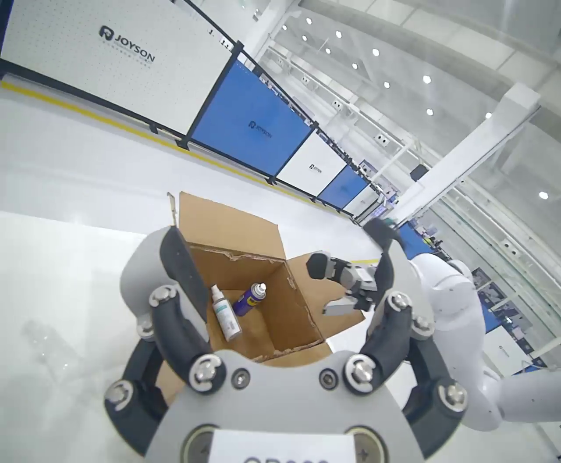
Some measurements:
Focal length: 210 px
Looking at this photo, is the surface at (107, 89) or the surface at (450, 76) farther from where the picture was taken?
surface at (450, 76)
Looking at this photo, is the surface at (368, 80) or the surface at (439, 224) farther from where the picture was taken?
surface at (439, 224)
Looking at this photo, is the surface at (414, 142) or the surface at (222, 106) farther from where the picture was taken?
surface at (414, 142)
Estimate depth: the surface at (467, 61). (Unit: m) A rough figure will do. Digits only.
5.3
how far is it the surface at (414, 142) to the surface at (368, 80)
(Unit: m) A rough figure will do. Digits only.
2.7
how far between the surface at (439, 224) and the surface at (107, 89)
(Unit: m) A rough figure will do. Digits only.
10.2
